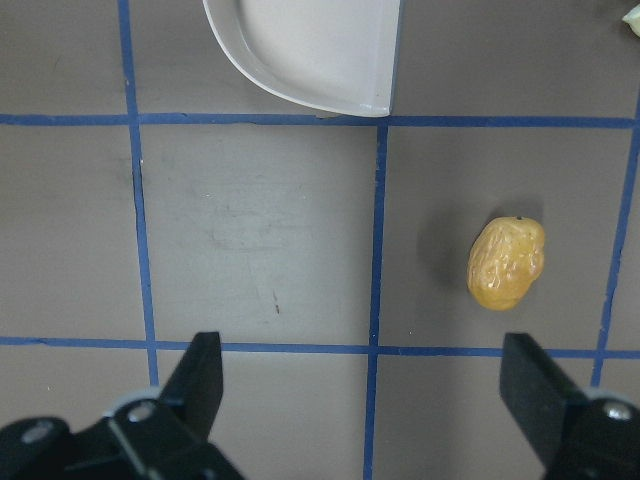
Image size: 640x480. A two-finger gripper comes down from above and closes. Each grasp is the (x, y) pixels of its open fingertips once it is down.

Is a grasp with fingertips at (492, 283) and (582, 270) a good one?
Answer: No

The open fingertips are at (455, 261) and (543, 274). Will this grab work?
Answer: Yes

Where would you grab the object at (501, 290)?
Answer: [[454, 264], [545, 255]]

